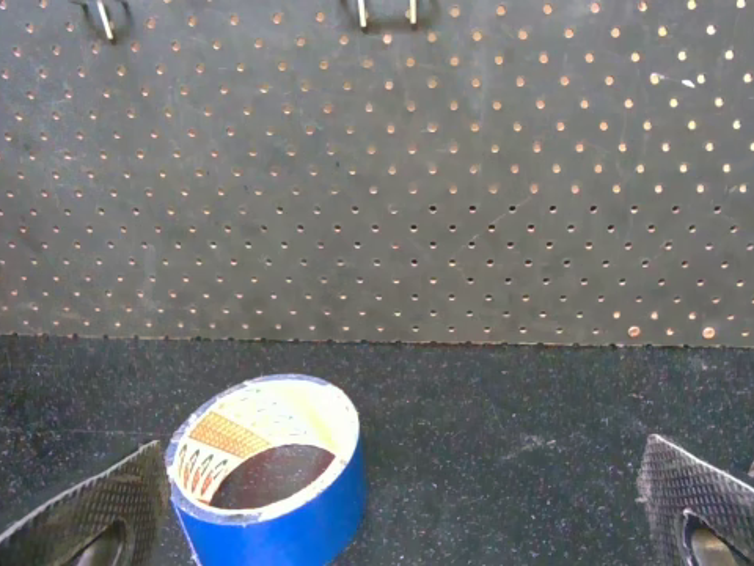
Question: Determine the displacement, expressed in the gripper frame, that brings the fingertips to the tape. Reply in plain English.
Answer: That's 82 millimeters left, 153 millimeters down and 137 millimeters forward.

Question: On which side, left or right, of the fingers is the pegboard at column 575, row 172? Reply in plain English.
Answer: Easy: right.

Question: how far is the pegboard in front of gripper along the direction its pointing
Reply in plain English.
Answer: The pegboard: 247 millimeters.

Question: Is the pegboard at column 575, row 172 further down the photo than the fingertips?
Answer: No.

